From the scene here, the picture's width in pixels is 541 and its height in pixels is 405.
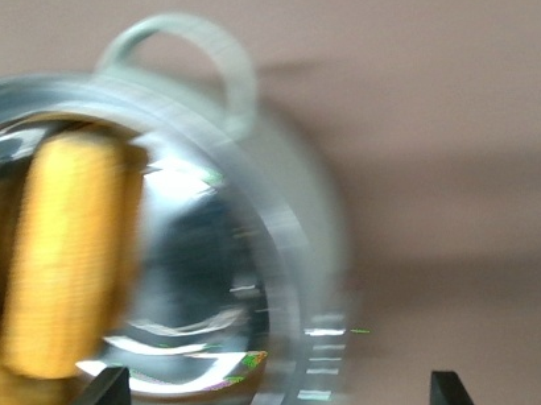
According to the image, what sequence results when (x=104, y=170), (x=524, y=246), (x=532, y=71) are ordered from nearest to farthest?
(x=104, y=170) < (x=532, y=71) < (x=524, y=246)

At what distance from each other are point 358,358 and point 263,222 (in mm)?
164

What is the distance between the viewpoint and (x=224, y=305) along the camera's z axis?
36.7 centimetres

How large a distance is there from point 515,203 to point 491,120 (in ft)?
0.19

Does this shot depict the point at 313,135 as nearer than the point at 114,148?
No

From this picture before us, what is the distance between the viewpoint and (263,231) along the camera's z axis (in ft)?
0.91

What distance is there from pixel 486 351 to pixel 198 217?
228 mm

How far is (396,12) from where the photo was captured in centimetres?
32.0

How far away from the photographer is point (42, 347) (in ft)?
0.97

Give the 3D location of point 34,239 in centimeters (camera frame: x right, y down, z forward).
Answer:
(-12.5, 2.0, 28.4)

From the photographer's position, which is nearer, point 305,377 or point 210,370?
point 305,377

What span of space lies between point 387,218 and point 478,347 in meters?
0.12

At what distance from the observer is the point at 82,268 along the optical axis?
0.29 metres

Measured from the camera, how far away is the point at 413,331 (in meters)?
0.36

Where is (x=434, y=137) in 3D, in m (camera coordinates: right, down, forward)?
(0.110, -0.043, 0.332)

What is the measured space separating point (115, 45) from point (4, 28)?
88mm

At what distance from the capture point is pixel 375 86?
333mm

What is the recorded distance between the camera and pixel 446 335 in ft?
1.18

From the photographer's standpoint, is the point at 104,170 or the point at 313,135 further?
the point at 313,135

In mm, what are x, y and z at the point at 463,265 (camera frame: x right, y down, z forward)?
(135, 45, 347)

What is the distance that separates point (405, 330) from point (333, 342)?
7.0cm

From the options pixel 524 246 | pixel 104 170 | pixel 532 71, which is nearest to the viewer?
pixel 104 170

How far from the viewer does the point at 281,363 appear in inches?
11.42
